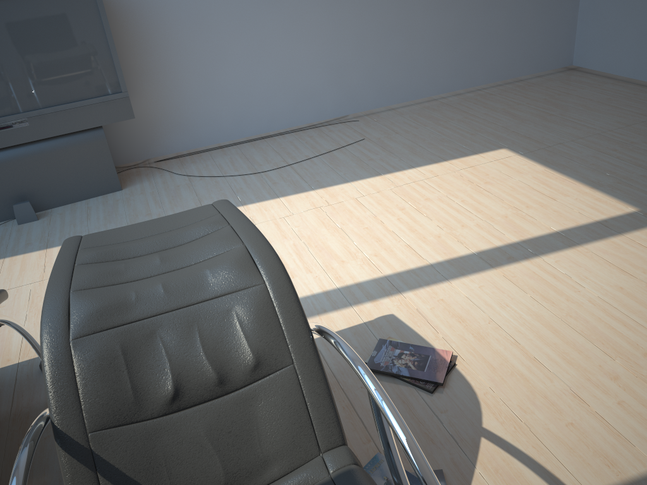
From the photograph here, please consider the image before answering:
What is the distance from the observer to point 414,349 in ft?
7.53

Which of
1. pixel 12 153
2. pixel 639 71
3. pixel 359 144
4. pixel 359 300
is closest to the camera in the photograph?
pixel 359 300

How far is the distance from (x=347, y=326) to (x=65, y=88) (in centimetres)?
271

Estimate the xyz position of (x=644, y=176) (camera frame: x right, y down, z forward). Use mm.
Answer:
(2010, -413, 3506)

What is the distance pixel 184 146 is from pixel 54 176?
1.11 metres

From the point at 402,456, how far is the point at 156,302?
96 cm

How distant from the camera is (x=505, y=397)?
6.75 feet

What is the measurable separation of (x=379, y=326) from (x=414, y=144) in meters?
2.29

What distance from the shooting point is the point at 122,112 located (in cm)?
406

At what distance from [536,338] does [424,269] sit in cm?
70

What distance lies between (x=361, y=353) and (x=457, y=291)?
0.62 meters

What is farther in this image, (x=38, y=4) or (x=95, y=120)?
(x=95, y=120)

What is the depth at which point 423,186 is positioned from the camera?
12.2 feet

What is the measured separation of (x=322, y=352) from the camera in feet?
7.82

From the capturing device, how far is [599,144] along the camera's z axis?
4022 millimetres

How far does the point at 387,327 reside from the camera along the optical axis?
2483mm

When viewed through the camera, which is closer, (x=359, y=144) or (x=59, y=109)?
(x=59, y=109)

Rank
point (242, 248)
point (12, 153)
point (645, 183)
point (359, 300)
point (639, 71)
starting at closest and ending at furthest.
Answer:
point (242, 248), point (359, 300), point (645, 183), point (12, 153), point (639, 71)

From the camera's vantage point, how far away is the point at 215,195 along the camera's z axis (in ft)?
13.0

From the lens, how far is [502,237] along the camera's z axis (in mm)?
3045

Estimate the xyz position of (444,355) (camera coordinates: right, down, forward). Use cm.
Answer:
(48, 45, 224)

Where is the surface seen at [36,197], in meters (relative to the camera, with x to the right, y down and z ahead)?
(-2.05, -0.32, 4.00)

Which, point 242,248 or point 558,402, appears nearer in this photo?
point 242,248
